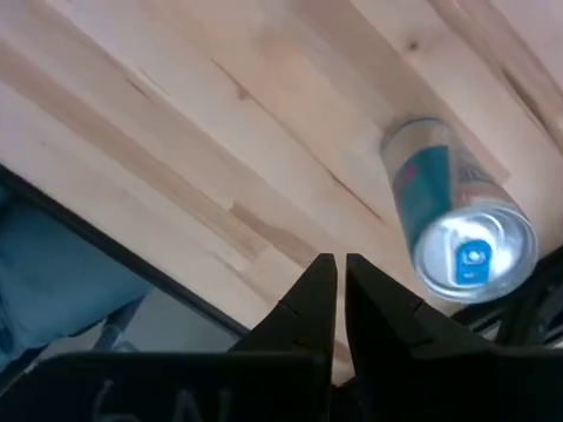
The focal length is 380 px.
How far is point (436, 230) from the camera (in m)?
0.160
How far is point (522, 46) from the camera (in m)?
0.242
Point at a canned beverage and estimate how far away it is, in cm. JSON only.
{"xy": [470, 238], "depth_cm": 16.1}
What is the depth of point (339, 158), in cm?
28.9
